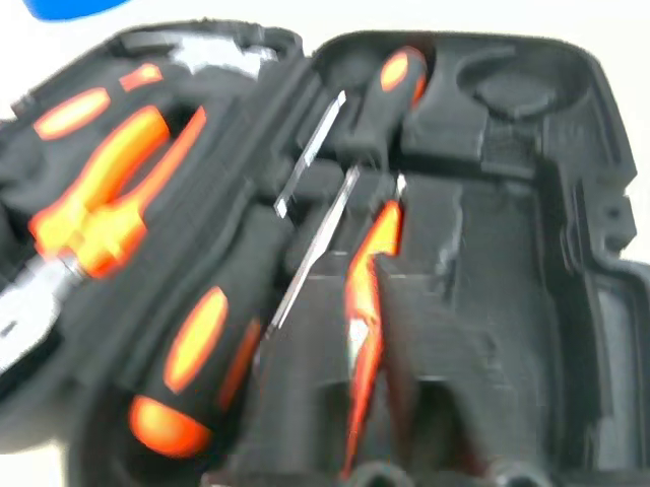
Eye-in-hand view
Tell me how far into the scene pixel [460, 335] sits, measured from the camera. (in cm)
About 6.7 cm.

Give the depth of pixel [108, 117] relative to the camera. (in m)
About 0.189 m.

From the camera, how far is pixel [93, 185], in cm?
About 15.9 cm.

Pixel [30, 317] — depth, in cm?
About 12.6 cm.

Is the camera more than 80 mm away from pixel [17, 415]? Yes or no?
Yes.

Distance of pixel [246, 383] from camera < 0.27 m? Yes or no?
Yes.

